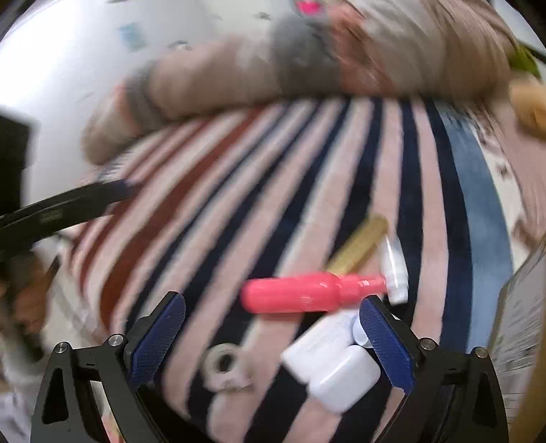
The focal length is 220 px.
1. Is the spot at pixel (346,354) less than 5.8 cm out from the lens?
no
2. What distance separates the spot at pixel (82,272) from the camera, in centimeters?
32 cm
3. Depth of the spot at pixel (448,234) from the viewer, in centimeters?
19 cm
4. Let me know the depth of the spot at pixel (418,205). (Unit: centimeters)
22 cm
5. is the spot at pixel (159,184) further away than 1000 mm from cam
no
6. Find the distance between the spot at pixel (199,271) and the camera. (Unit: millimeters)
248 mm
